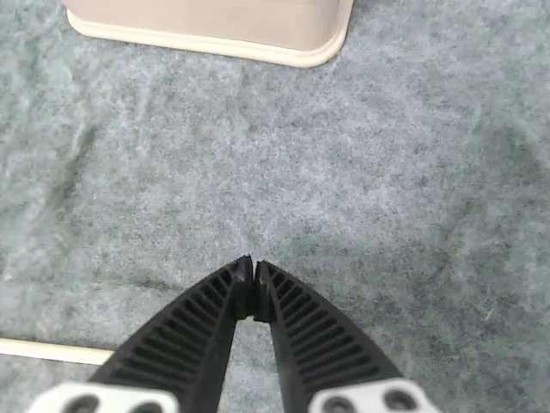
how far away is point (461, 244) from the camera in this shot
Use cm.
15 cm
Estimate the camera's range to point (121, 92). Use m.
0.19 m
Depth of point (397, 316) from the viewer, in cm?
15 cm
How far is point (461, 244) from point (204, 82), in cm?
13 cm
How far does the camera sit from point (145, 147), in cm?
18 cm
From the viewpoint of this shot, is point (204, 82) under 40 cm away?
yes
